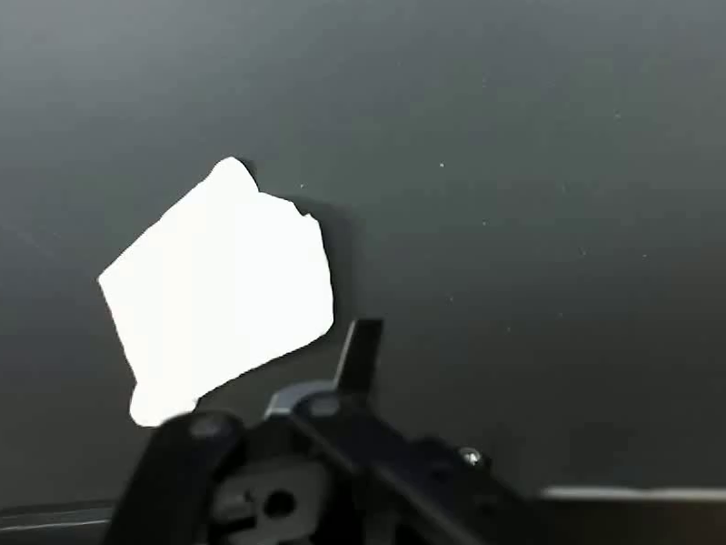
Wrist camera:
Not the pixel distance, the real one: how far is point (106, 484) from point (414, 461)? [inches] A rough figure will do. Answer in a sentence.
The distance from point (106, 484) to point (414, 461) is 27 in.
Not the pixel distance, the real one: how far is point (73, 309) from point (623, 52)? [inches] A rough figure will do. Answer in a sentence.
The distance from point (73, 309) to point (623, 52) is 21 in.
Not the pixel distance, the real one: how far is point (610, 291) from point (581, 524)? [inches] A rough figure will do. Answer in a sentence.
The distance from point (610, 291) to point (581, 524) is 20 in.
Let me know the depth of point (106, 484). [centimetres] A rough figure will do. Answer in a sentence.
Point (106, 484) lies at roughly 70 cm from the camera.
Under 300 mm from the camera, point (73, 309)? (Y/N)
N
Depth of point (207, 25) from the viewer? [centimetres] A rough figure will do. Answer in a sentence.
The camera is separated from point (207, 25) by 56 cm.
